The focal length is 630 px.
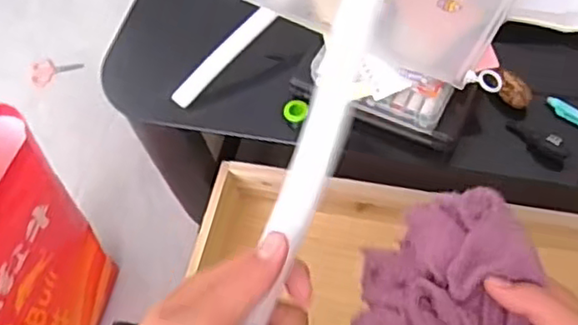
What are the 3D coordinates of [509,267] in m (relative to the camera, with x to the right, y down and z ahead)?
(0.128, 0.061, 0.358)

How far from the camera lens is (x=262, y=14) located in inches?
27.56

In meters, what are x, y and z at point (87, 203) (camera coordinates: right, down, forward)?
(-0.340, 0.068, 1.146)

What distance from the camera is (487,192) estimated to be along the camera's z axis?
37.8 centimetres

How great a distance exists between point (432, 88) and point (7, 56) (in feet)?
3.305

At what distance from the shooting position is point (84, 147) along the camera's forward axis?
46.66 inches

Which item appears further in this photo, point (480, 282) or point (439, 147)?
point (439, 147)

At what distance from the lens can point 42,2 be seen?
1.373m

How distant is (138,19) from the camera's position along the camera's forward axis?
2.697ft

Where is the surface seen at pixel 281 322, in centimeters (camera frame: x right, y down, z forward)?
(-0.3, 8.3, 34.2)

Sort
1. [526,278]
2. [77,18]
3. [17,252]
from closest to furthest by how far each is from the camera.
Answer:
[526,278] < [17,252] < [77,18]

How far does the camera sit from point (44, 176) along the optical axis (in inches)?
29.80

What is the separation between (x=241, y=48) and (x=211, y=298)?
439 mm

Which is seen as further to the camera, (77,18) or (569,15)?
(77,18)

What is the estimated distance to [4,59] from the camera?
4.336 ft

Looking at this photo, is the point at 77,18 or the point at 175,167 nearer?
the point at 175,167

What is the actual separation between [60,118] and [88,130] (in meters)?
0.075

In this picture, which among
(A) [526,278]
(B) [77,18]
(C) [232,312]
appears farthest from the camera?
(B) [77,18]

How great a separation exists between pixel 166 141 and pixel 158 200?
1.106 ft

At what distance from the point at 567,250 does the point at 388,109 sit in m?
0.400

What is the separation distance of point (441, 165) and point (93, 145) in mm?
711

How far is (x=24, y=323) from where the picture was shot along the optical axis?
87.4cm

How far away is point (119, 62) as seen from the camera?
80.1 cm
